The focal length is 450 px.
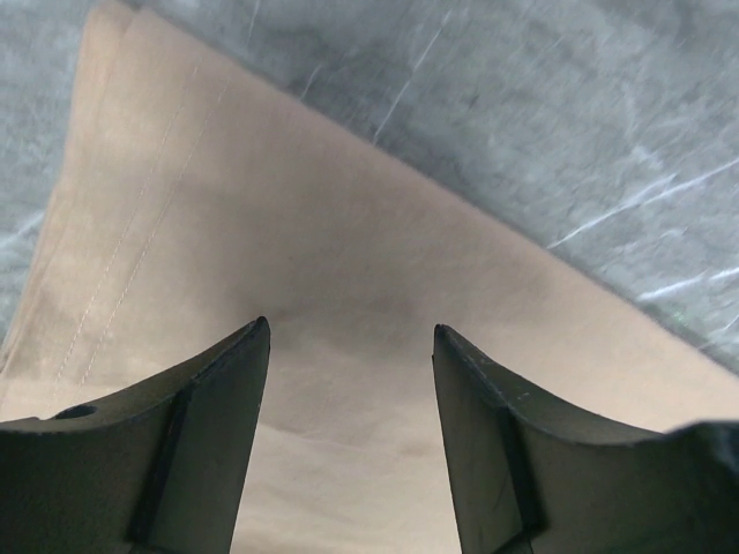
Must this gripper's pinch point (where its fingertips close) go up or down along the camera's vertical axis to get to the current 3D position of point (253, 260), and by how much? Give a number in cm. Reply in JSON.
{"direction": "up", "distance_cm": 2.4}

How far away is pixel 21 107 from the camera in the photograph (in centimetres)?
11.4

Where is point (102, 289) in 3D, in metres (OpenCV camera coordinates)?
(-0.085, 0.003, 0.143)

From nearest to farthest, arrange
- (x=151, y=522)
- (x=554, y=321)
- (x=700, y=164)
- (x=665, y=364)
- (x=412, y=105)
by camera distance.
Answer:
(x=151, y=522) → (x=412, y=105) → (x=700, y=164) → (x=554, y=321) → (x=665, y=364)

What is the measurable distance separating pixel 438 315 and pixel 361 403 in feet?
0.168

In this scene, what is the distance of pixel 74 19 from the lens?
0.343 feet

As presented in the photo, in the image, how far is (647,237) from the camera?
0.158 metres

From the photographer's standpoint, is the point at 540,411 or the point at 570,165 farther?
the point at 570,165

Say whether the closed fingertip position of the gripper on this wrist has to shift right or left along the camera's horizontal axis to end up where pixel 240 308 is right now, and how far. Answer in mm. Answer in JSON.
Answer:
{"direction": "left", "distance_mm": 37}

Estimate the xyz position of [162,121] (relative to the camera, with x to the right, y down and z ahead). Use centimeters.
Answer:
(-5.4, -4.2, 11.8)

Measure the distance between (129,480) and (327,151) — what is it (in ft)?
0.308

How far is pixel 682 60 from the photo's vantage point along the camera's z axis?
126 mm

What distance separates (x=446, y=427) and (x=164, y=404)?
78mm

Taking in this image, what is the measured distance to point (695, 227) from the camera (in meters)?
0.158

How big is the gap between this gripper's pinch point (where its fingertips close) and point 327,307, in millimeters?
14

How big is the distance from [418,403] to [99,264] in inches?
5.08

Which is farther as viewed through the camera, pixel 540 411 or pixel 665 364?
pixel 665 364

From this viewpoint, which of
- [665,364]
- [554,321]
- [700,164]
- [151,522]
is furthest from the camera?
[665,364]

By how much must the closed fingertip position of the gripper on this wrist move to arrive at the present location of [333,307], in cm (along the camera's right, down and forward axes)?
(-0.6, -0.8, 0.8)

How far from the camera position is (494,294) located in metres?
0.163

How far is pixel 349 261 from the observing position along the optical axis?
0.487 ft

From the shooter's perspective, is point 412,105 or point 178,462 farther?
point 412,105

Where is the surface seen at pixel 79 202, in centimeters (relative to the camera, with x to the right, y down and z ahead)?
(-8.2, -2.2, 12.7)

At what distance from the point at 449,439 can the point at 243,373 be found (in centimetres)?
5.8

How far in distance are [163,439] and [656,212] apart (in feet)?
0.530

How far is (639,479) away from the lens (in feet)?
0.140

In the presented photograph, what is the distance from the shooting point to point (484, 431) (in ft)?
0.280
